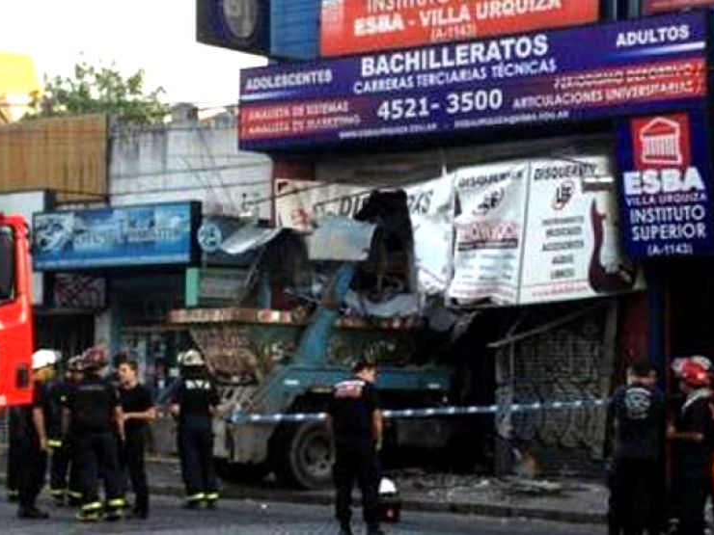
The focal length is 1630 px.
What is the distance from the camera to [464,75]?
22.5m

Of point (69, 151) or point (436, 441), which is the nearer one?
point (436, 441)

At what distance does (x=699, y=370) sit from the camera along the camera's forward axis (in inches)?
543

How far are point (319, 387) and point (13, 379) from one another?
9977 mm

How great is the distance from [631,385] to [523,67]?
907 cm

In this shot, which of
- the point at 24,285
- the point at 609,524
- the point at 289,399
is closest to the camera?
the point at 24,285

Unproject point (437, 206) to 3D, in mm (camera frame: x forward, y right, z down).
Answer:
(21826, 1082, -817)

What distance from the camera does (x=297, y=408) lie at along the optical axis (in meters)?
20.3

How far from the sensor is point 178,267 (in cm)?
2599

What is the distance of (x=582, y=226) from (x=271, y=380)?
4.41m

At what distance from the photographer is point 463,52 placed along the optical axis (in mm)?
22537

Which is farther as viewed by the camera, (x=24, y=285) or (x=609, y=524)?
(x=609, y=524)

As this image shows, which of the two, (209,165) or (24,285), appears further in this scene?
(209,165)

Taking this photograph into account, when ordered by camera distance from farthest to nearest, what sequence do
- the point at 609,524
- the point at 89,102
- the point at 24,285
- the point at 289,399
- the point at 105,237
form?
the point at 89,102, the point at 105,237, the point at 289,399, the point at 609,524, the point at 24,285

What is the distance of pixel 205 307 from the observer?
956 inches

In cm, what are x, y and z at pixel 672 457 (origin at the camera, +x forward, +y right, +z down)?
(1383, 270, 162)

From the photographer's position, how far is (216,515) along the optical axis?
17.0m

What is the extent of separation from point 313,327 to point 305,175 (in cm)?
529

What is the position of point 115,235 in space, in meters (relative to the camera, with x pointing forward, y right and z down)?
(26.63, -3.95, -0.52)

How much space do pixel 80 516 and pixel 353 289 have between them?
20.6 ft

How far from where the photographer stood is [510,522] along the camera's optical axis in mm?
17329

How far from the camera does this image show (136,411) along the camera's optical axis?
17302 millimetres

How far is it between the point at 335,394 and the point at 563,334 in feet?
25.8
